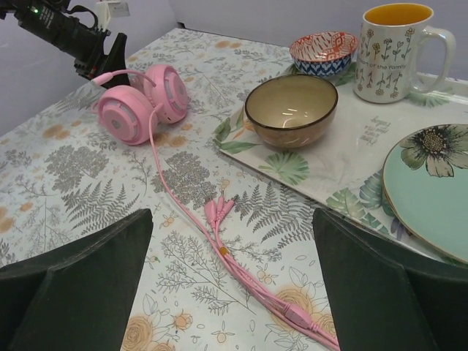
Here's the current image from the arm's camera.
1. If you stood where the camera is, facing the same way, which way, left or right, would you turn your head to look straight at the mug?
right
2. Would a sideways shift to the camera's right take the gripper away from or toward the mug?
toward
